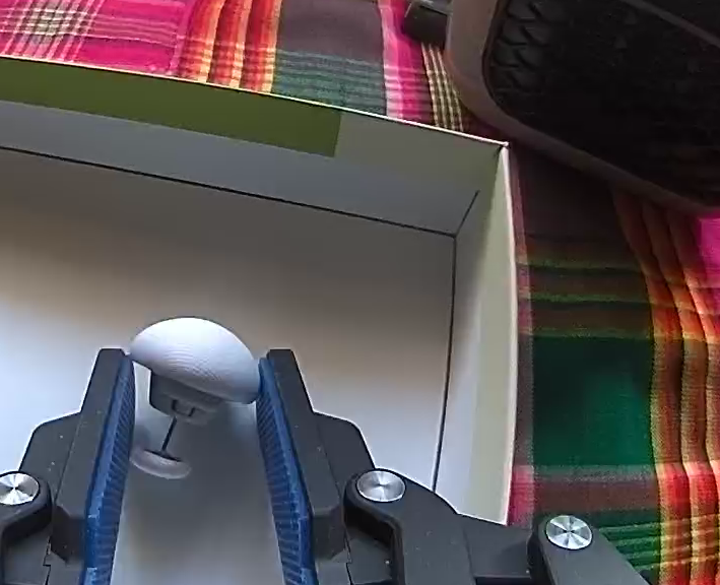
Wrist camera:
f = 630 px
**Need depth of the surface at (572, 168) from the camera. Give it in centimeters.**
Around 18.0 cm.

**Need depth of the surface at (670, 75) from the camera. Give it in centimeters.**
Around 14.0 cm.

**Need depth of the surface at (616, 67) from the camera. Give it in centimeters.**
Around 14.5 cm.

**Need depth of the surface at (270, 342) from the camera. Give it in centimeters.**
Around 13.8 cm.

